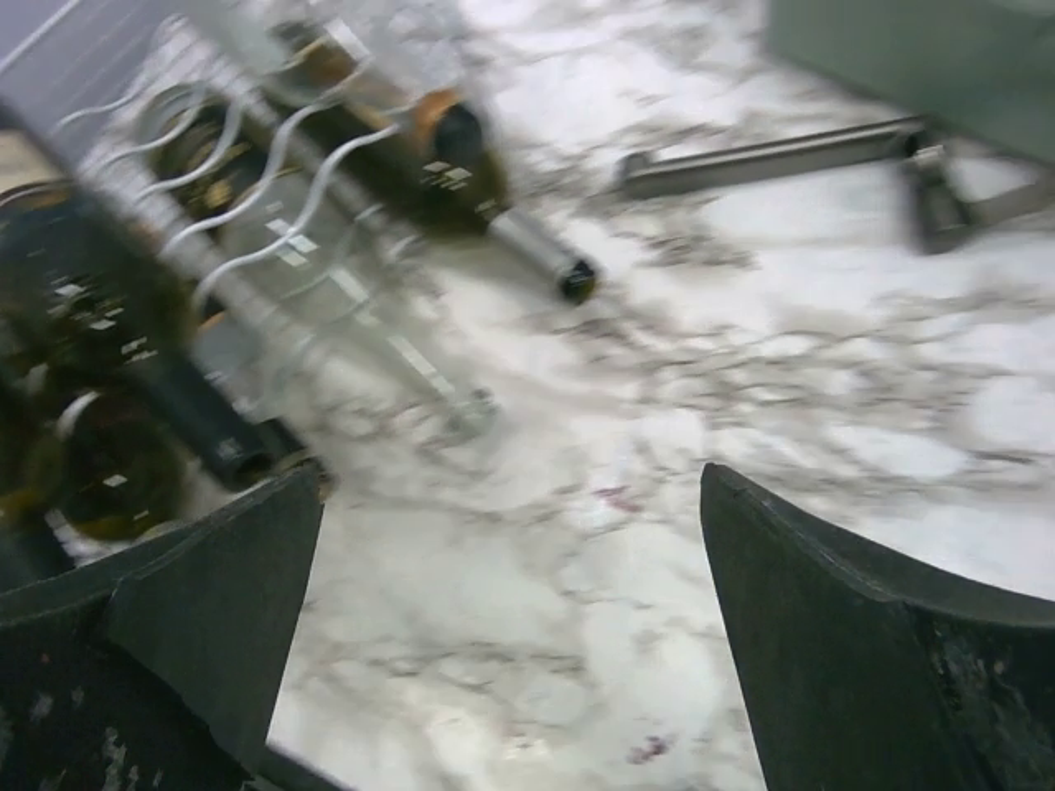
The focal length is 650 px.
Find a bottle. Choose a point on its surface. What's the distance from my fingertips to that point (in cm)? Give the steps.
Where the fingertips would meet: at (507, 485), depth ≈ 14.9 cm
Bottle: at (86, 289), depth ≈ 28.6 cm
Forward = object depth − fingertip depth = 28.6 − 14.9 = 13.7 cm
Right of the fingertips ≈ -19.4 cm
Down from the fingertips ≈ -6.9 cm
Distance = √(forward² + right² + down²) = √(13.7² + (-19.4)² + (-6.9)²) = 24.7 cm
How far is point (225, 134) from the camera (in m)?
0.399
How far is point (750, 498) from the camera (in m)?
0.119
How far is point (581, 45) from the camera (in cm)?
48.5
